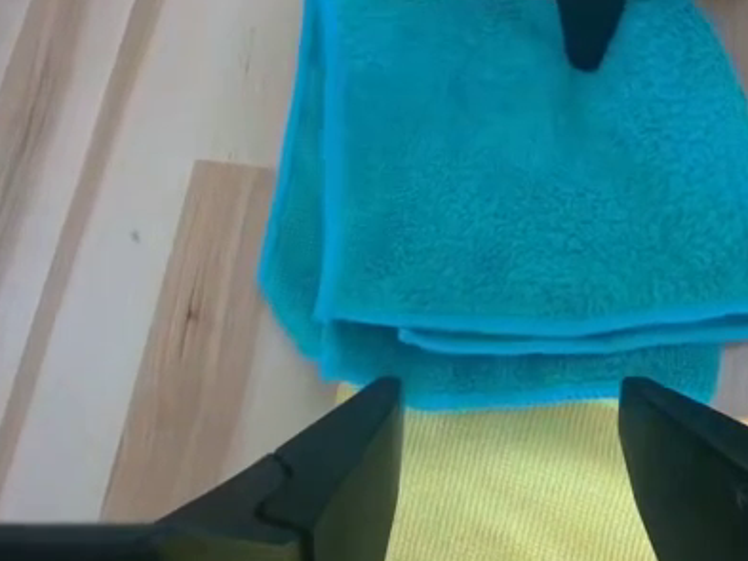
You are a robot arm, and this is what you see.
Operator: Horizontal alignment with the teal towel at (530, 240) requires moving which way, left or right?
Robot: right
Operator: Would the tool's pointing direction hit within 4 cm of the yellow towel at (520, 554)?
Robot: No.
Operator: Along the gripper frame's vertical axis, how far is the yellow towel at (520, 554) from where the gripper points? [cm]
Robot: down 9
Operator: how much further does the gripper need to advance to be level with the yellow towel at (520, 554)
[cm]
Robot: 6
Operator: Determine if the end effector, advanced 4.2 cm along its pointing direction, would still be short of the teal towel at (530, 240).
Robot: Yes.
